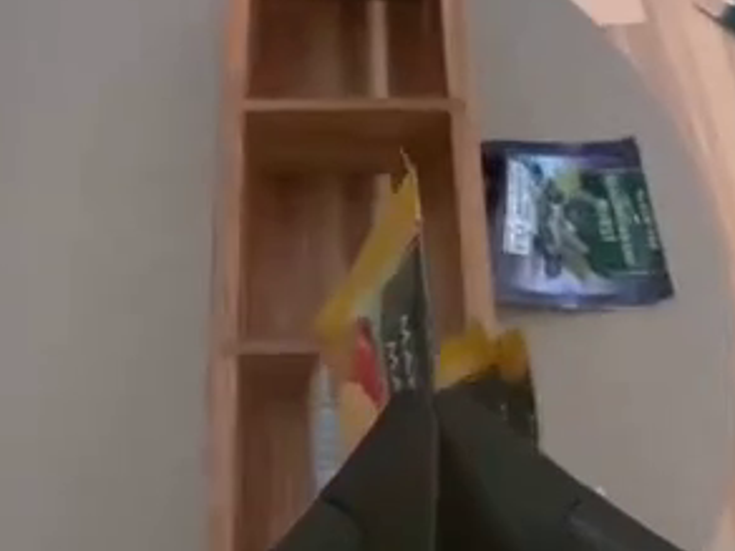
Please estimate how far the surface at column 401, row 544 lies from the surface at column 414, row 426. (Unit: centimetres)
About 2.8 centimetres
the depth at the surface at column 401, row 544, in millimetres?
About 65 millimetres
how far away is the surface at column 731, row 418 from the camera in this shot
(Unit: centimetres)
About 27.0 centimetres
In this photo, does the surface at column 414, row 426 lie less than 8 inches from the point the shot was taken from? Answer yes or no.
Yes
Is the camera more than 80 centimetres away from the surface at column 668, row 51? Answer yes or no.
No
